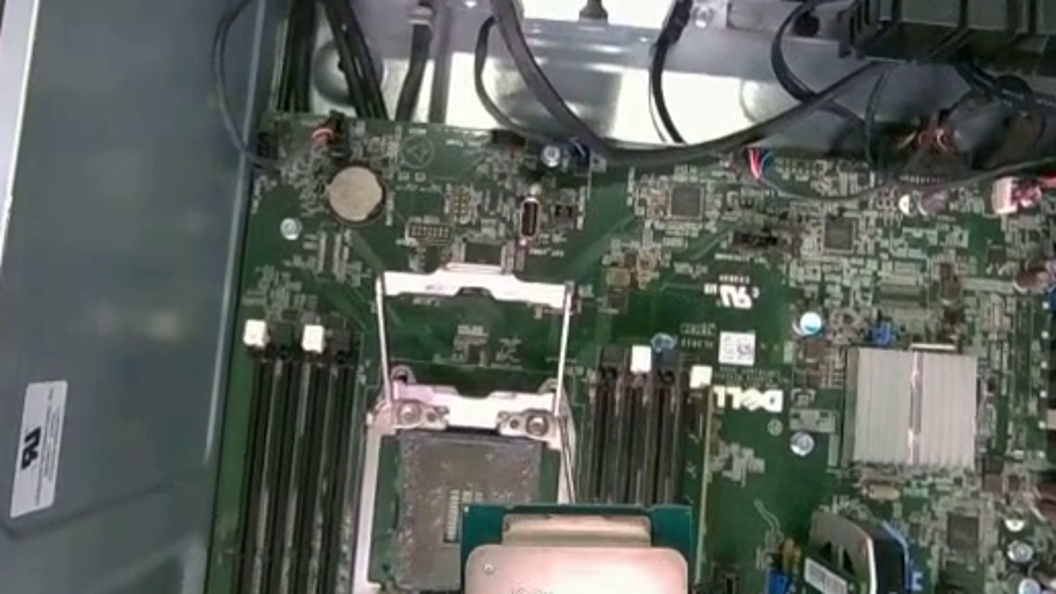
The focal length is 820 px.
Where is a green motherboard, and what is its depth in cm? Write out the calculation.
Location: (760, 324)
Endpoints: (229, 408), (1042, 458)
Size in pixels = sqrt((1042 - 229)**2 + (458 - 408)**2) = 815 px
Real size ~ 29.9 cm
Distance = focal length * real size / size in pixels = 820 * 29.9 / 815 = 30.1 cm
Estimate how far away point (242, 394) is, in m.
0.296
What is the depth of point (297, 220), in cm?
30.2
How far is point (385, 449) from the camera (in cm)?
29.4
